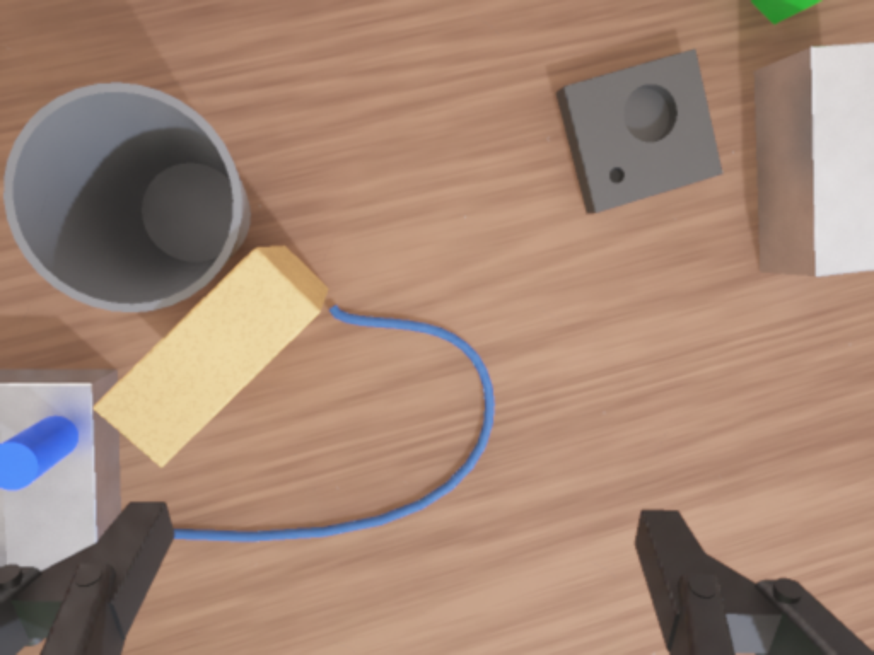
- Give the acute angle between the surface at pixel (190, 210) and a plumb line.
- About 90 deg.
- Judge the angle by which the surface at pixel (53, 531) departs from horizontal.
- About 0 deg.
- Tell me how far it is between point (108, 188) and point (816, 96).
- About 34.4 centimetres.
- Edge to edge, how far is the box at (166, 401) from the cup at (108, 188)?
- About 0.4 centimetres.
